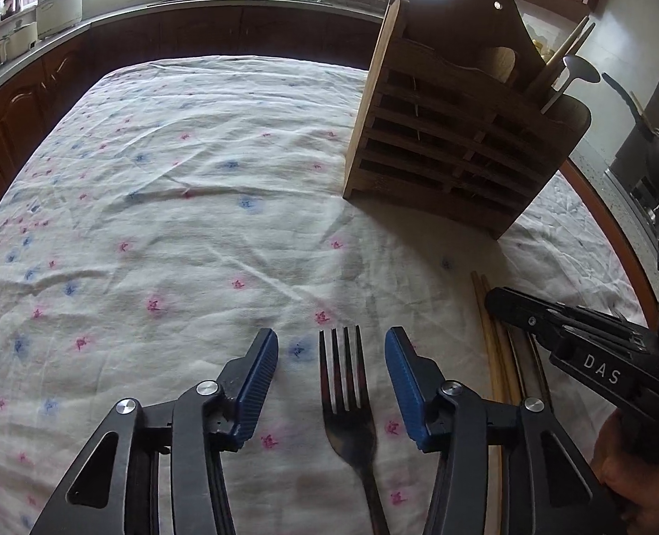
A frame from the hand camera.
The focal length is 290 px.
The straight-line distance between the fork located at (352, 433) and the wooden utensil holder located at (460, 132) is 17.4 cm.
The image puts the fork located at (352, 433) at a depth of 11.4 cm.
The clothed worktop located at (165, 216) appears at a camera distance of 15.6 cm.
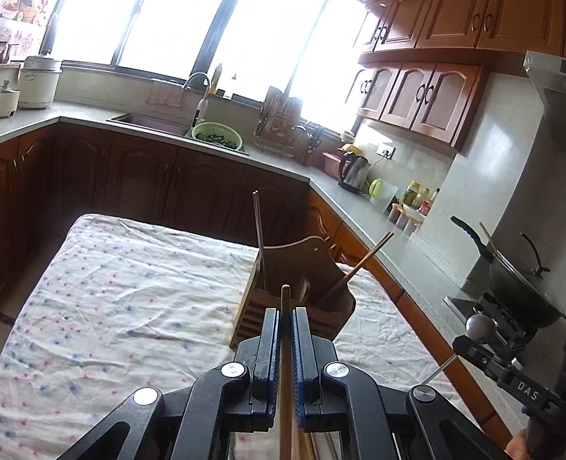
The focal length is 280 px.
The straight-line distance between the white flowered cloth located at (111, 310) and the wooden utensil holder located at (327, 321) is 31.9 cm.
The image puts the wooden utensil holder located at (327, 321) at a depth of 37.8 cm.
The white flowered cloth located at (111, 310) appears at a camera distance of 35.6 cm.
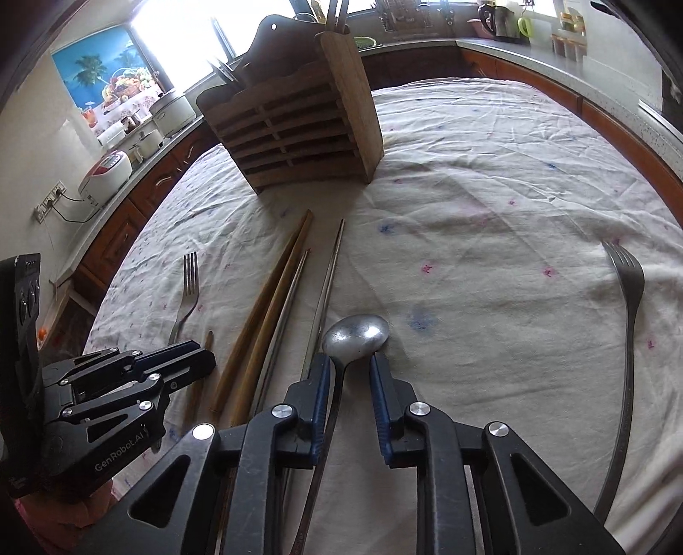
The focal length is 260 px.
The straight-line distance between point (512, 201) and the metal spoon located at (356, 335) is 14.8 cm.
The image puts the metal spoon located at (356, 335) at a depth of 12.9 cm.
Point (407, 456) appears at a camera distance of 6.5 cm.
